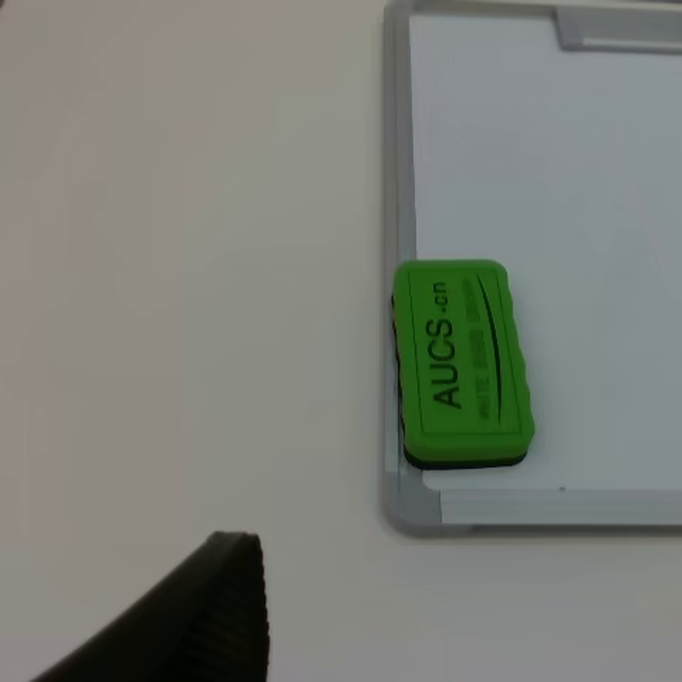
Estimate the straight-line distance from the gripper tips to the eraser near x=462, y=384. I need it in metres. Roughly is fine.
The eraser near x=462, y=384 sits 0.26 m from the gripper's fingertips.
